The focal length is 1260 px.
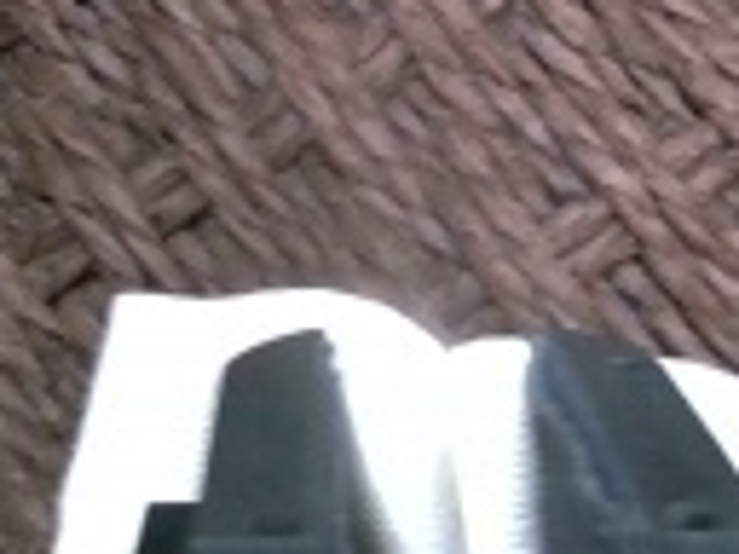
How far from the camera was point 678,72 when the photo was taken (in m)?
0.12

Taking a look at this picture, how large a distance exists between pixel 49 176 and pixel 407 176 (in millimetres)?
35

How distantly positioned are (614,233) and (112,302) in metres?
0.05

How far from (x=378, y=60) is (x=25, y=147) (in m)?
0.04

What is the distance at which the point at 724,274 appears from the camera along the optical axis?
0.380 ft

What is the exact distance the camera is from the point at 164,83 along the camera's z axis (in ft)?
0.40

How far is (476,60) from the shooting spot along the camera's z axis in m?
0.12

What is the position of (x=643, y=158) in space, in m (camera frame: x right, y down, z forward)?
(0.025, -0.011, 0.118)

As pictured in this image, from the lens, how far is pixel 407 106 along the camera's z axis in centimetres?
12.1

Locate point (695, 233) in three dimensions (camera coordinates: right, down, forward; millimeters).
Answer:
(30, -4, 117)

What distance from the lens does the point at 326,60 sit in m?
0.12

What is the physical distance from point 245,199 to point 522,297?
28 millimetres

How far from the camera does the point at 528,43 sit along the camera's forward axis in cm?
12.0

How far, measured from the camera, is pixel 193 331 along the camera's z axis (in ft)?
0.37

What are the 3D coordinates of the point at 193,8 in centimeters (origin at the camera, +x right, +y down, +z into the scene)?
(-1.7, -2.6, 12.3)

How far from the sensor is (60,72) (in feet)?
0.41

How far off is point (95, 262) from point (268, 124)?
2.1 cm
